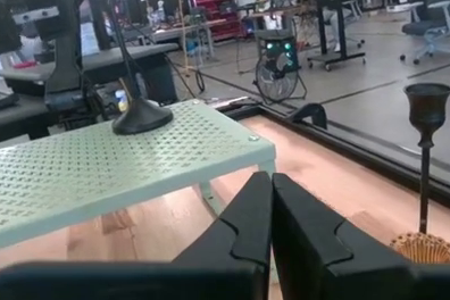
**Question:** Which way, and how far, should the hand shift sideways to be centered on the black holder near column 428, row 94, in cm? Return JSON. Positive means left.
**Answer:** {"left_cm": -12.4}

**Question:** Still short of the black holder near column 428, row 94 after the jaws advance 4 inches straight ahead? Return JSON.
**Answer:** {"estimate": true}

